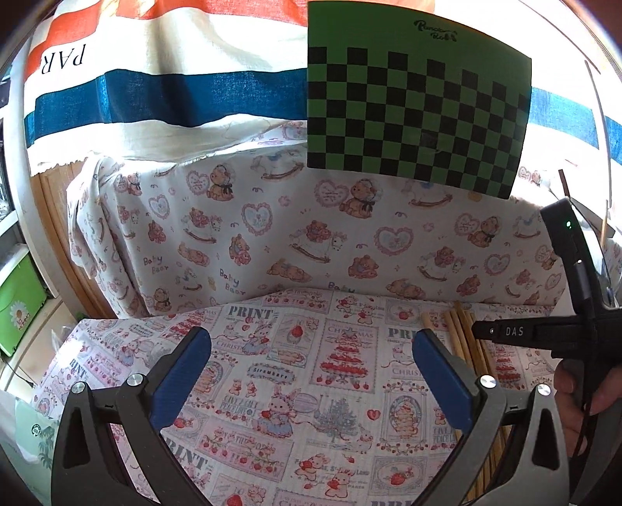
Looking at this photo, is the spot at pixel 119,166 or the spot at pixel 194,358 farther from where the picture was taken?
the spot at pixel 119,166
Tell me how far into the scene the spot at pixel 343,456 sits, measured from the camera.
approximately 126 mm
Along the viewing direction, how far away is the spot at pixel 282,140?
approximately 251 mm
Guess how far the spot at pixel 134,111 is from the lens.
approximately 158 mm
